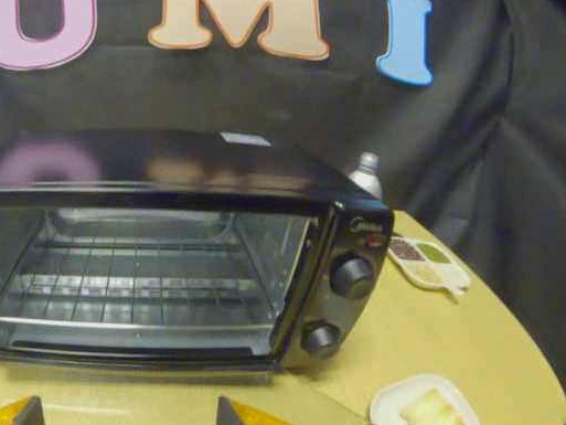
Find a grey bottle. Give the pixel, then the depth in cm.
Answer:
[366,174], 52.9 cm

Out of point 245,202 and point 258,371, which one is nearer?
point 245,202

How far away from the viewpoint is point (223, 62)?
658mm

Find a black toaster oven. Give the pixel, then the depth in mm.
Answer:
(145, 243), 427 mm

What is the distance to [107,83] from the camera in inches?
23.90

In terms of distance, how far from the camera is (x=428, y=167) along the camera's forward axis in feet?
2.956

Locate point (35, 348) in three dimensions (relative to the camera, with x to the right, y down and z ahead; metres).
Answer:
(-0.194, 0.126, 0.221)

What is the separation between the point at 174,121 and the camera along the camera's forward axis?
2.246 feet

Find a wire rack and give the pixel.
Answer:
[134, 293]

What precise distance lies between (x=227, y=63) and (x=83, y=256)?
51.2cm

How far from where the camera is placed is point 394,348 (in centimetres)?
39.9

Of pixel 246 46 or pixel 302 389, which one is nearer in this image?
pixel 302 389

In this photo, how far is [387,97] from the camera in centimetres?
78.7

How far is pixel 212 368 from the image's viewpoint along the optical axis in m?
0.284

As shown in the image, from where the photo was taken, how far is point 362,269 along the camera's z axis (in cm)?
26.4

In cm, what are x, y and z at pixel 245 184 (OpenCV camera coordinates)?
(-2.4, -2.1, 24.0)

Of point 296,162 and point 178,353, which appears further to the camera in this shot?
point 296,162

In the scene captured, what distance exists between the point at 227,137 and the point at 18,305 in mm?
295

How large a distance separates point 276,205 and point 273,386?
0.654ft

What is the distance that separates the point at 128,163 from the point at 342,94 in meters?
0.627

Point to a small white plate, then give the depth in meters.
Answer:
[393,414], 0.299 meters
